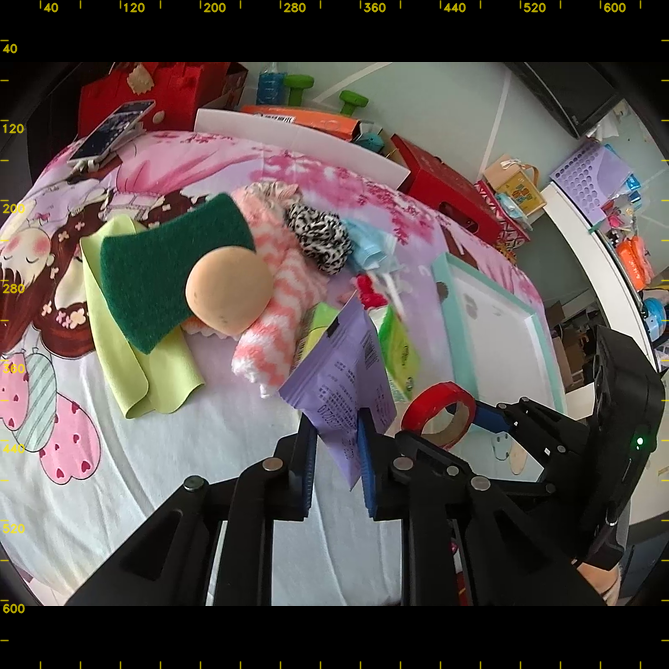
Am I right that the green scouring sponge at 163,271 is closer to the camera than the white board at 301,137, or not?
Yes.
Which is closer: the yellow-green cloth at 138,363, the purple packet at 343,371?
The purple packet.
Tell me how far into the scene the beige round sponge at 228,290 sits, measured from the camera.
5 in.
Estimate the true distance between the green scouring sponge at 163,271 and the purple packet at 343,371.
4 in.
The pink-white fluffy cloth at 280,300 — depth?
6 in.
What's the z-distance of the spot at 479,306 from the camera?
14 in.
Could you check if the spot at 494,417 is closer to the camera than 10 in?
Yes.
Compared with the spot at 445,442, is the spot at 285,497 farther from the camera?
No.
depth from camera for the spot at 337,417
4 in.
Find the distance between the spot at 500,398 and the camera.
11 in.
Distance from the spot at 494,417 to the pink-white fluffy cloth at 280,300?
7 in.
